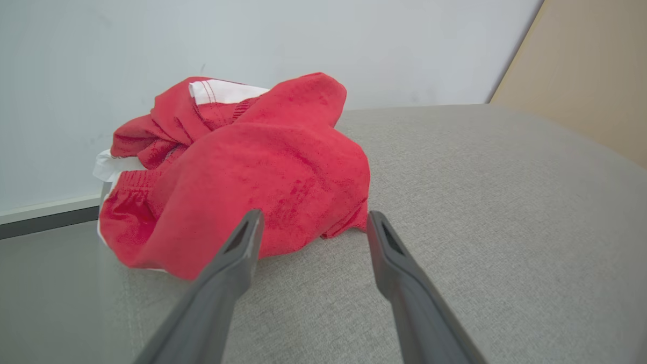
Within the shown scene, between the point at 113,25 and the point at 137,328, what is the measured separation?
0.513 m

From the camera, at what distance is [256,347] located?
0.150m

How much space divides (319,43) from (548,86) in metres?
0.724

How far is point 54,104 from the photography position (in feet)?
1.490

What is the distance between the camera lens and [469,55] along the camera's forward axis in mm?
932

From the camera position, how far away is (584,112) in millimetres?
727

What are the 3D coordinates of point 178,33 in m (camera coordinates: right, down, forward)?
(-0.272, -0.278, 0.498)

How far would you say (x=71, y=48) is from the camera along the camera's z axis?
1.405 ft

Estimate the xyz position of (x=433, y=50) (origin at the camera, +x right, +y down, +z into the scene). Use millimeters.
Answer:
(339, -404, 838)

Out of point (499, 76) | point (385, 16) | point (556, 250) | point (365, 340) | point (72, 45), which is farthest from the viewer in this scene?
point (499, 76)

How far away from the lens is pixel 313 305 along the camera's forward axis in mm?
169

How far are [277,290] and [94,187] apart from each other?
623 mm

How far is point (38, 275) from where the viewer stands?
1.532 ft

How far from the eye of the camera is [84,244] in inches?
21.38

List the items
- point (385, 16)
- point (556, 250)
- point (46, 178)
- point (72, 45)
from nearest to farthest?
point (556, 250), point (72, 45), point (46, 178), point (385, 16)

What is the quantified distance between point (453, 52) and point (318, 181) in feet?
3.064

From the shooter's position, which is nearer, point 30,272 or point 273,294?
point 273,294

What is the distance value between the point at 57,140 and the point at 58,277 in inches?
10.57

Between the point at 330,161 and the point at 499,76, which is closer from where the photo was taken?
the point at 330,161

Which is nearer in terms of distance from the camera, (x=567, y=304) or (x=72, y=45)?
(x=567, y=304)

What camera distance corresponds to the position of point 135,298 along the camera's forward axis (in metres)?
0.186

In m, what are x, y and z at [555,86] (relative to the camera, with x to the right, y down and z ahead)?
(0.699, -0.289, 0.794)

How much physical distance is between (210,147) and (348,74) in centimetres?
66.2
